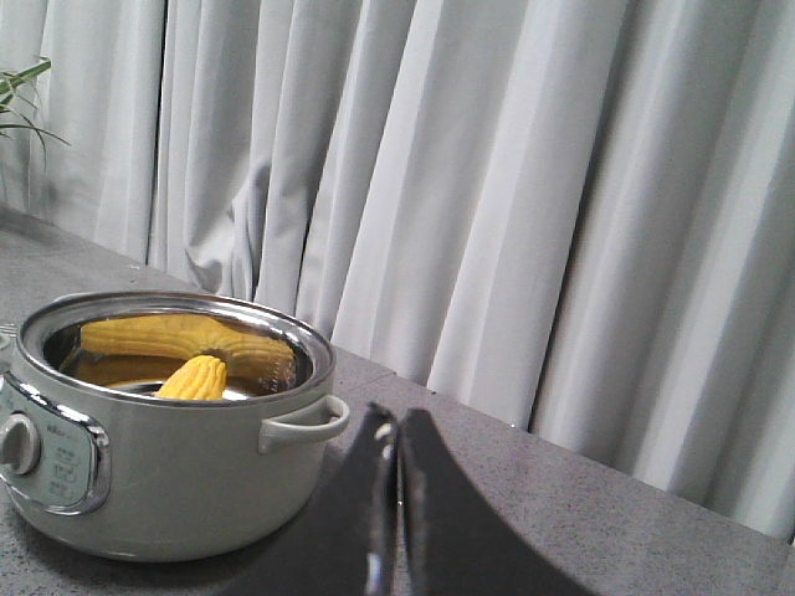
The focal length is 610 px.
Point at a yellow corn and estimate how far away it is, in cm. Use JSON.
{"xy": [195, 379], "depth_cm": 52.5}
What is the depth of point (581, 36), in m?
0.677
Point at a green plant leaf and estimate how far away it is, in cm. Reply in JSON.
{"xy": [27, 75], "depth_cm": 123.2}
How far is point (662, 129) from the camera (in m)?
0.659
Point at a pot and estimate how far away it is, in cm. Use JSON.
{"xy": [188, 484], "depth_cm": 39.4}
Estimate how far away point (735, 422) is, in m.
0.688
